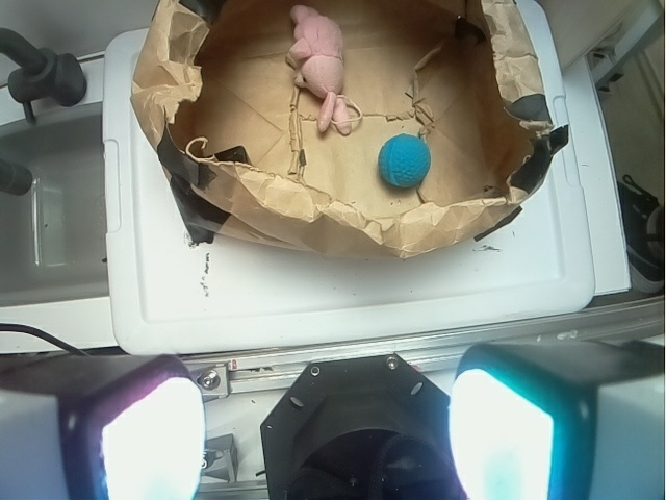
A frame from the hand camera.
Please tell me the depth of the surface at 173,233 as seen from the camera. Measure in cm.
~29.8 cm
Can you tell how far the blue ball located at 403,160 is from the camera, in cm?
~26.3 cm
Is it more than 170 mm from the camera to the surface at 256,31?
yes
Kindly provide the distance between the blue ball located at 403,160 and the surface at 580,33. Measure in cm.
~19.4 cm
